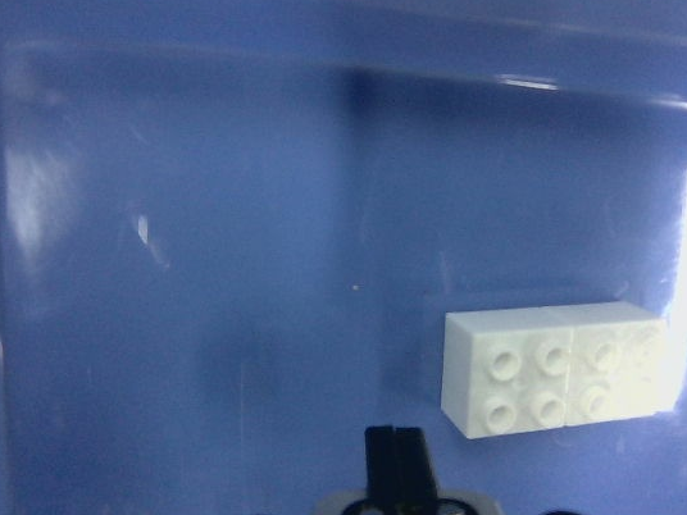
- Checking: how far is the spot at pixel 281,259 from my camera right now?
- 0.165 m
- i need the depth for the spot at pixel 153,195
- 0.153 m
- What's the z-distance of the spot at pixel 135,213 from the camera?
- 0.153 m
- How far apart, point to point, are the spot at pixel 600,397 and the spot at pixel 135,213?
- 0.143 m
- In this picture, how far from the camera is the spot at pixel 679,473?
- 0.220 m
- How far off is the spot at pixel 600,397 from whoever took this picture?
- 0.177 m
